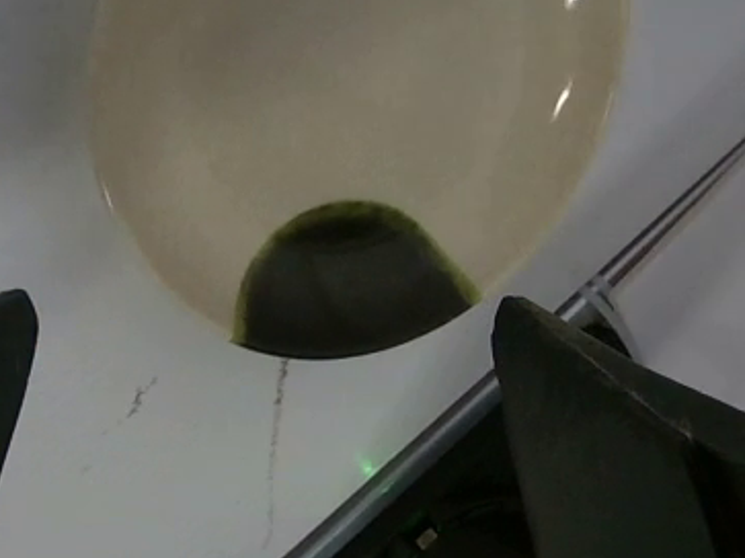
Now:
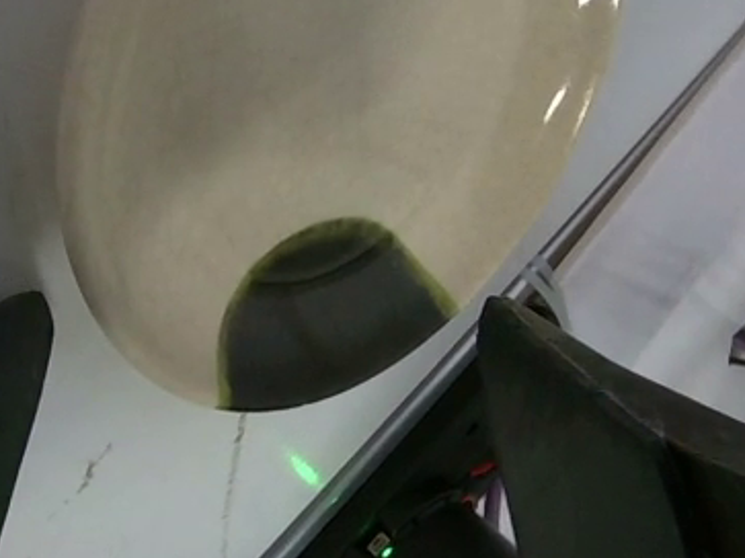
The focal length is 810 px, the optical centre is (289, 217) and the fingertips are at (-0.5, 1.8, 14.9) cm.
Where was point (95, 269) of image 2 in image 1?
[125, 201]
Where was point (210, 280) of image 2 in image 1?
[235, 236]
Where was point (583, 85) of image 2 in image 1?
[601, 91]
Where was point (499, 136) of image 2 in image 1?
[515, 139]
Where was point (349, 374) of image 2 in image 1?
[370, 341]
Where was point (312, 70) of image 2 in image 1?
[320, 66]
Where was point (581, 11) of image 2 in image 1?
[574, 8]
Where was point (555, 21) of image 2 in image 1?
[559, 29]
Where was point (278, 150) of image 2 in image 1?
[293, 132]
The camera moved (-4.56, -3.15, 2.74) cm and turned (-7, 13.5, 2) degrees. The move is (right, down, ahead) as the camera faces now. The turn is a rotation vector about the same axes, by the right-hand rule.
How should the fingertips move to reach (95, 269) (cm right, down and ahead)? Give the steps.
Same point in image 1: (125, 201)
Lens distortion: small
Without the rotation = (125, 201) rotated by (7, -13.5, -2) degrees = (-93, 105)
Parallax in x = -93 - 95 = -188 px
Pixels from centre = -93 - 289 = -382 px
Depth = (focal length · move right - pixels from centre · move ahead) / parallax = (810 · (-4.56) - (-382) · 2.74) / (-188) = (-3693.6 - (-1046.68)) / (-188) = -2646.92 / (-188) = 14.1 cm
Right of the camera = (x - centre x) · depth / focal length = (95 - 289) · 14.1 / 810 = -3.4 cm
Down from the camera = (y - centre y) · depth / focal length = (269 - 217) · 14.1 / 810 = 0.9 cm
From the fingertips = (right, down, depth) - fingertips = (-3.4, 0.9, 14.1) - (-0.5, 1.8, 14.9) = (-2.9, -0.9, -0.8) cm
Between the fingers? maybe
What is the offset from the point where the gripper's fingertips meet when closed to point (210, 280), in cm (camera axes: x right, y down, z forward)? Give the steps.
Same point in image 1: (235, 236)
Lens distortion: small
Without the rotation = (235, 236) rotated by (7, -13.5, -2) degrees = (35, 140)
Parallax in x = 35 - 210 = -175 px
Pixels from centre = 35 - 289 = -254 px
Depth = (focal length · move right - pixels from centre · move ahead) / parallax = (810 · (-4.56) - (-254) · 2.74) / (-175) = (-3693.6 - (-695.96)) / (-175) = -2997.64 / (-175) = 17.1 cm
Right of the camera = (x - centre x) · depth / focal length = (210 - 289) · 17.1 / 810 = -1.7 cm
Down from the camera = (y - centre y) · depth / focal length = (280 - 217) · 17.1 / 810 = 1.3 cm
From the fingertips = (right, down, depth) - fingertips = (-1.7, 1.3, 17.1) - (-0.5, 1.8, 14.9) = (-1.2, -0.5, 2.2) cm
Between the fingers? no
